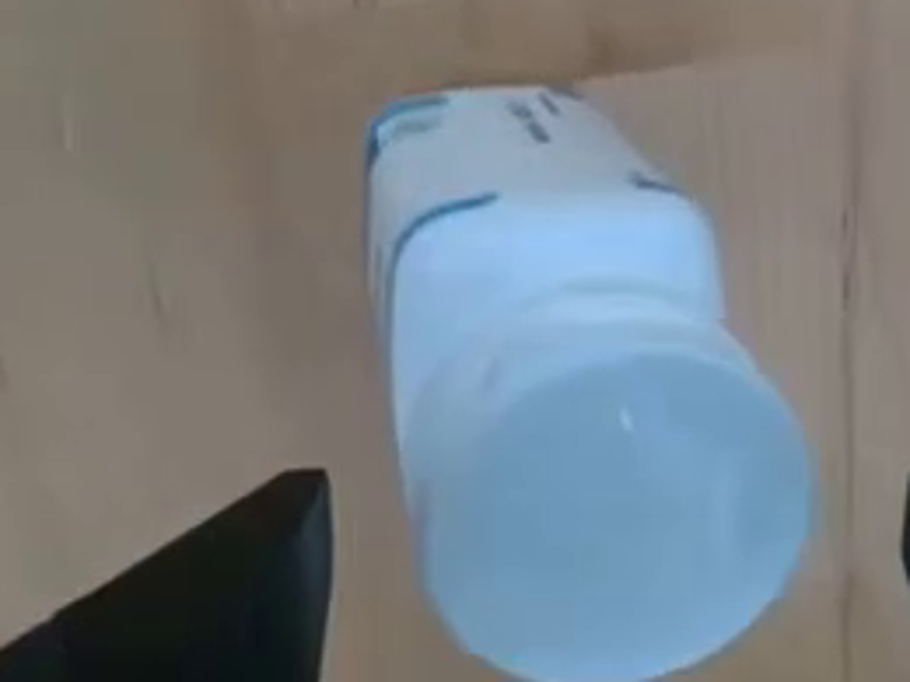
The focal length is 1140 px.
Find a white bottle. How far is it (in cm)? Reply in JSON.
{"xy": [607, 459], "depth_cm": 10.3}
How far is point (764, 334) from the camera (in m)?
0.198
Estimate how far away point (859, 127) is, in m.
0.185
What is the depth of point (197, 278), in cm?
17.6
